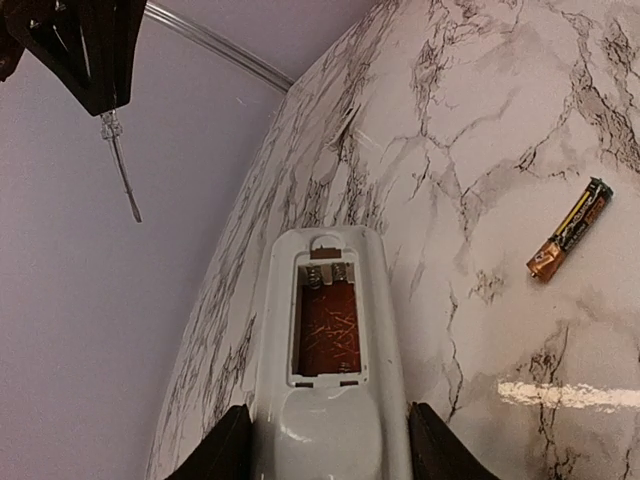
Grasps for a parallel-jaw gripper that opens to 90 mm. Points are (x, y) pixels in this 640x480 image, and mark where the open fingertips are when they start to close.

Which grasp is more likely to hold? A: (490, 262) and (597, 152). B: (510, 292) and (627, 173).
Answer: B

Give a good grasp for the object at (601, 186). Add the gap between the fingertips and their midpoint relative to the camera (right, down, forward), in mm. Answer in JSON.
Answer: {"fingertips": [[546, 214], [602, 259]], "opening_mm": 31, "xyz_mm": [88, -4, 99]}

